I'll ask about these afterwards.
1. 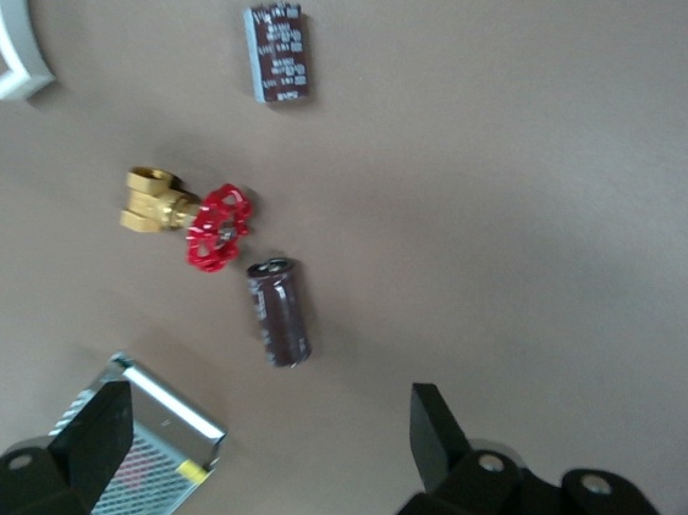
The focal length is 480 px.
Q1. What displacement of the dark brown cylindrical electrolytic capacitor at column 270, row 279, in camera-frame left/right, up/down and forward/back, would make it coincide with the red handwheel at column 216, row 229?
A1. Left: 2.7 centimetres, then up: 2.8 centimetres, then back: 2.4 centimetres.

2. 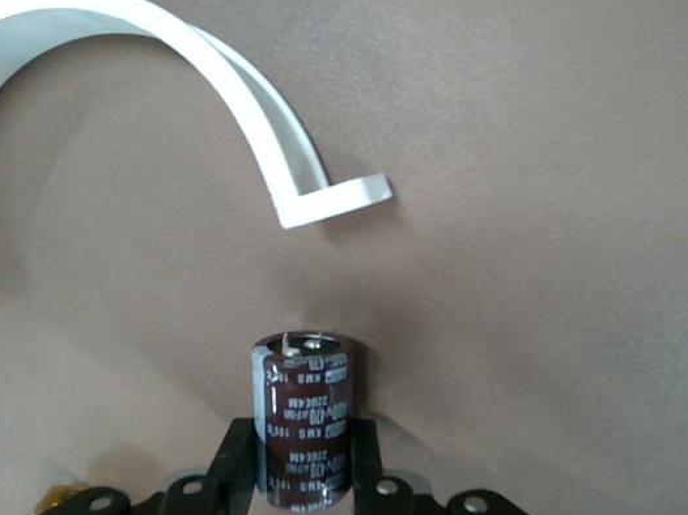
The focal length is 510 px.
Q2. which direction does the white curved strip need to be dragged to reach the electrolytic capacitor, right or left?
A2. Right.

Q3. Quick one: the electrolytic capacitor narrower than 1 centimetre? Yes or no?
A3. No.

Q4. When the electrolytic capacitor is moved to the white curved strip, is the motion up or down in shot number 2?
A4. Up.

